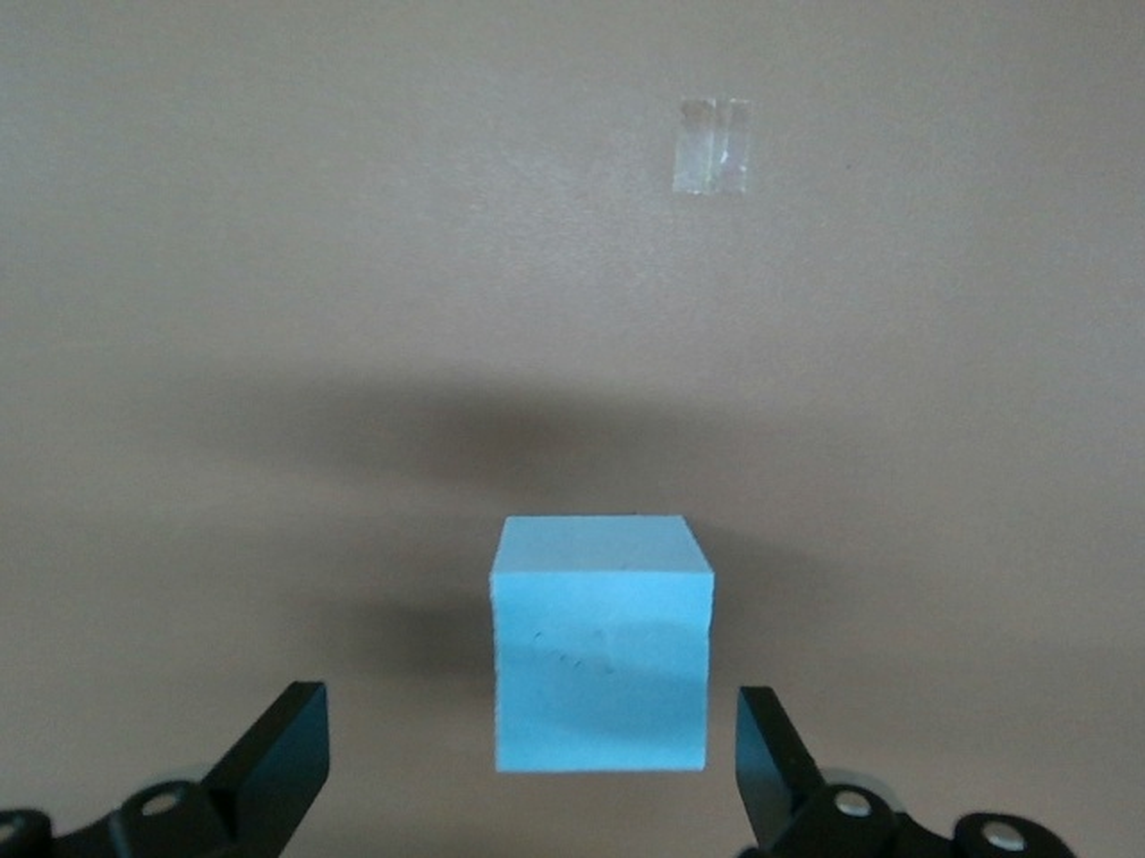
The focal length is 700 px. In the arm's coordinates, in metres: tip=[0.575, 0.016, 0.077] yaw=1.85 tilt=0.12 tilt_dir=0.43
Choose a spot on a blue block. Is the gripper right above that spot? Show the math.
Blue block: pixel (602, 597)
Spot straight below the gripper: (539, 638)
Error right in the image ≈ 0.018 m
Error up in the image ≈ 0.012 m
Image right, in the arm's axes = (cos(yaw), sin(yaw)) = (cos(1.85), sin(1.85)) = (-0.276, 0.961)
Image up, in the arm's axes = (-sin(yaw), cos(yaw)) = (-0.961, -0.276)
Move = error right * image right + error up * image up = 0.018 * (-0.276, 0.961) + 0.012 * (-0.961, -0.276) = (-0.017, 0.014) m
Goal = tip + move = (0.575, 0.016) + (-0.017, 0.014) = (0.558, 0.030) m
Length of the move = sqrt((-0.017)^2 + 0.014^2) = 0.022 m
Lined up (within 0.02 m)? 0.022 >= 0.02, so no
